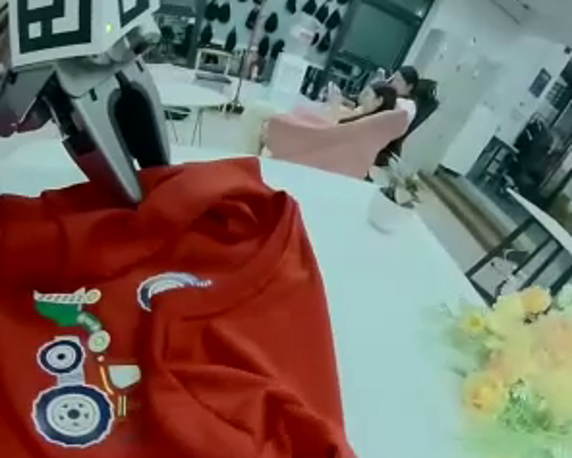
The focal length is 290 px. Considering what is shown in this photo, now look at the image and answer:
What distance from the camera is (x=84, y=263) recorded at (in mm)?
187

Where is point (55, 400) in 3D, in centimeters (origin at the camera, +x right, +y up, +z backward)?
(-12.5, -7.8, -11.5)

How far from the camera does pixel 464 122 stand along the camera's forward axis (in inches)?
146.61

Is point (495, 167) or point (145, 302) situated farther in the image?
point (495, 167)

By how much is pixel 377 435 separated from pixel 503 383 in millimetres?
117

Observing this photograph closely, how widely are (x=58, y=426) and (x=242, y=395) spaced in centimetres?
9.7

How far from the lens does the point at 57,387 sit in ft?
0.398

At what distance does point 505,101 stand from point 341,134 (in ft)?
12.292

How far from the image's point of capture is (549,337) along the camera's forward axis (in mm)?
192

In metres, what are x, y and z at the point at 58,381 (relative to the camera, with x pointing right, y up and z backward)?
(-0.127, -0.071, -0.124)

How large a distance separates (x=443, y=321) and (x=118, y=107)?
0.365 m

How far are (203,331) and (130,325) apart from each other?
0.047 meters

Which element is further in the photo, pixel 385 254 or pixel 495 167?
pixel 495 167

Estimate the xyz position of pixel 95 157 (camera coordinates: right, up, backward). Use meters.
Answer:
(-0.134, 0.057, -0.201)

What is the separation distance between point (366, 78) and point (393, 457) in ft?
14.910

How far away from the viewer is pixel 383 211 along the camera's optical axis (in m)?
0.373

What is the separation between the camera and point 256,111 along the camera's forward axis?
188.1cm

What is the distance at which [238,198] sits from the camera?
258 millimetres

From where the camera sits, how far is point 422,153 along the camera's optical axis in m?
3.941

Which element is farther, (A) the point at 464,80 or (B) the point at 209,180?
(A) the point at 464,80

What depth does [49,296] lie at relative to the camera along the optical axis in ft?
0.561

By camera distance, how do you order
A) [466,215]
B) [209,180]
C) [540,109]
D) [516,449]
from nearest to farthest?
[516,449]
[209,180]
[466,215]
[540,109]

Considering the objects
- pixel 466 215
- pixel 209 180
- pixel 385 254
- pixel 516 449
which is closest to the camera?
pixel 516 449
